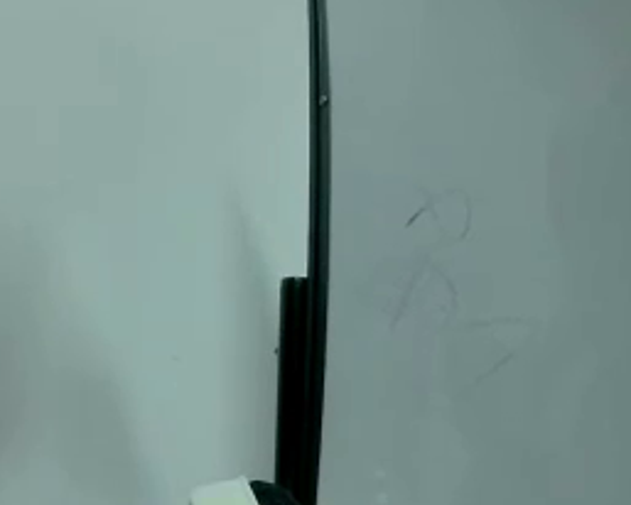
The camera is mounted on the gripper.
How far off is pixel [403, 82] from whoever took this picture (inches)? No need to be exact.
Roughly 7 in from the viewpoint.

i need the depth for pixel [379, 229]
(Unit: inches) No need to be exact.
Close to 8 in.

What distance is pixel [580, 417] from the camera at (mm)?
Pixel [580, 417] sits about 96 mm away.

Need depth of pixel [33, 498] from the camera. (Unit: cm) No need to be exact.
About 40 cm.

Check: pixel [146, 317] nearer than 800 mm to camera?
Yes.

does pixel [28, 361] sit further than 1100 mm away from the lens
No.

